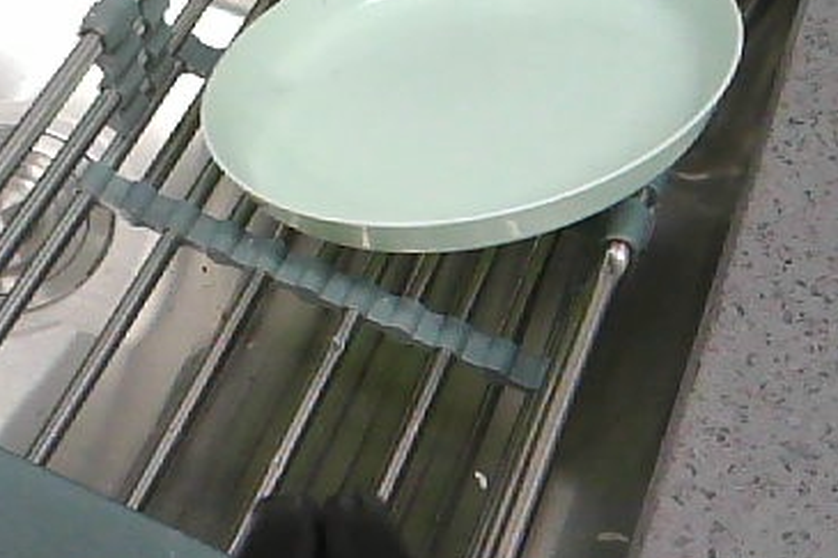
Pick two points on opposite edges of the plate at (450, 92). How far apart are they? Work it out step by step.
Real span ≈ 17.7 cm
Endpoints: (206, 130), (739, 48)
Span in the image = √((739 - 206)² + (130 - 48)²) = 539 px
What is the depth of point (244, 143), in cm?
40.3
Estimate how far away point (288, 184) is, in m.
0.386
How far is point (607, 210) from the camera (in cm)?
35.2
